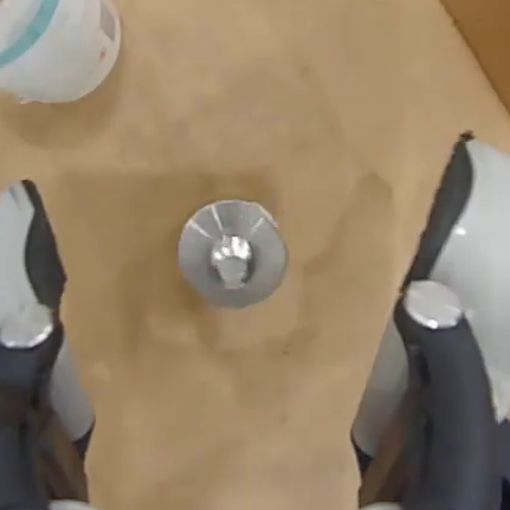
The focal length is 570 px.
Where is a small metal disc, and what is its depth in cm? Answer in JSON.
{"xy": [231, 252], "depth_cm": 12.4}
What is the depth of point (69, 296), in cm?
17.2
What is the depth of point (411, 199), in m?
0.172
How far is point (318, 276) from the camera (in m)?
0.173
